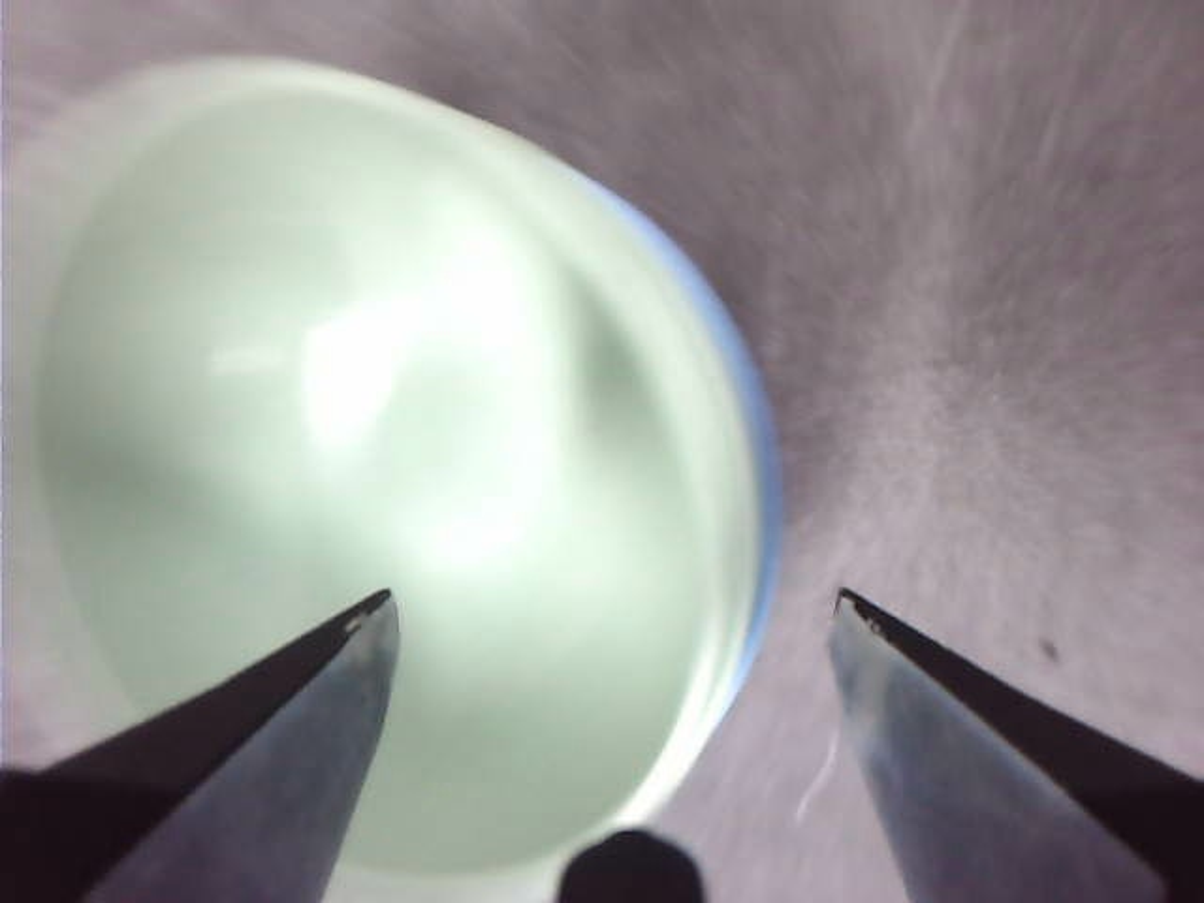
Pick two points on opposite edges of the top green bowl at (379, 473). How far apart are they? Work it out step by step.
Actual size ≈ 15.3 cm
Edge pixels: (14, 481), (766, 481)
Size in the image = 766 - 14 = 752 px
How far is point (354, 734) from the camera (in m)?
0.111
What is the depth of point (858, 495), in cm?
18.5
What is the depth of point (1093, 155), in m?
0.162
